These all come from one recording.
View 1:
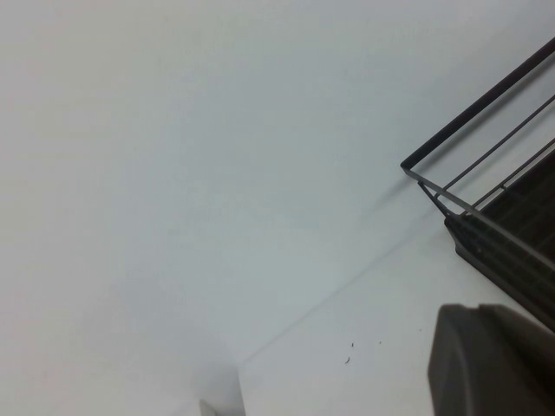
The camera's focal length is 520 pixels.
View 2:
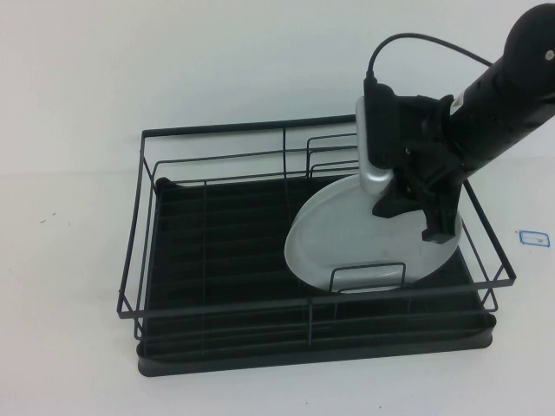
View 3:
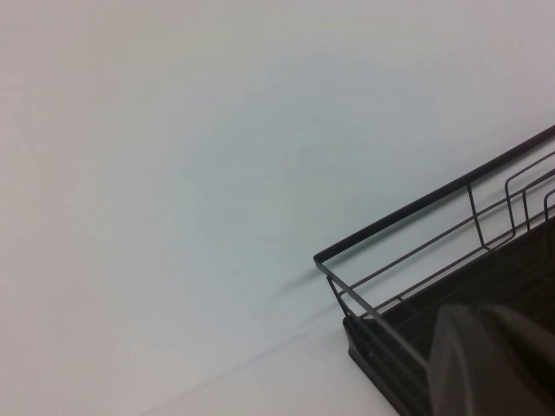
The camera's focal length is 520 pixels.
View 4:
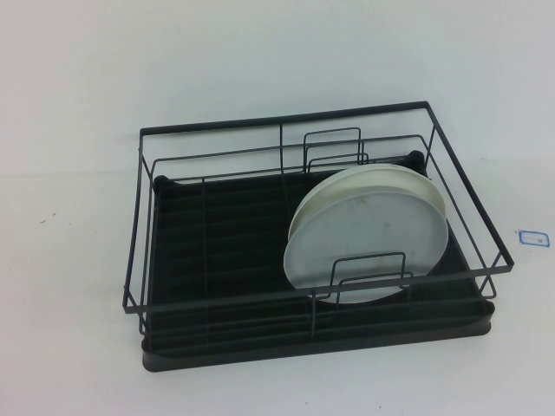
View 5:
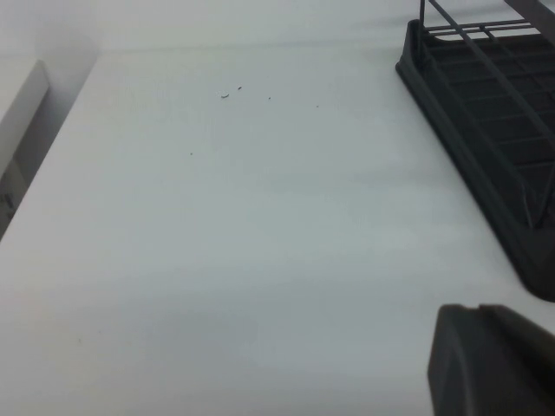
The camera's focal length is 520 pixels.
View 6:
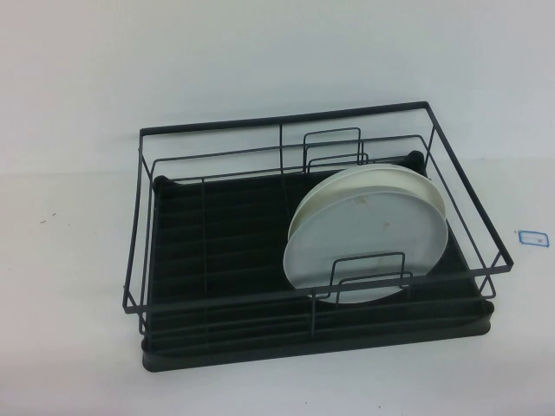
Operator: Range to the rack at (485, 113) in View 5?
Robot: 0.406 m from the camera.
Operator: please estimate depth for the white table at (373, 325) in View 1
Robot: Close to 0.570 m.
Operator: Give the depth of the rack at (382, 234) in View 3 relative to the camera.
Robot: Somewhere near 0.579 m.
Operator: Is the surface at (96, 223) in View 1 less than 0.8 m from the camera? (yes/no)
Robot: Yes
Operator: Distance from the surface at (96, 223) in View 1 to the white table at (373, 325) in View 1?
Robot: They're about 0.306 m apart.
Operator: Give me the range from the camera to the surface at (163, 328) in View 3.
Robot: 0.559 m from the camera.
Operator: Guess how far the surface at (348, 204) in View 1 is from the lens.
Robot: Somewhere near 0.574 m.
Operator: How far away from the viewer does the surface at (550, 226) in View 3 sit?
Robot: Depth: 0.627 m.
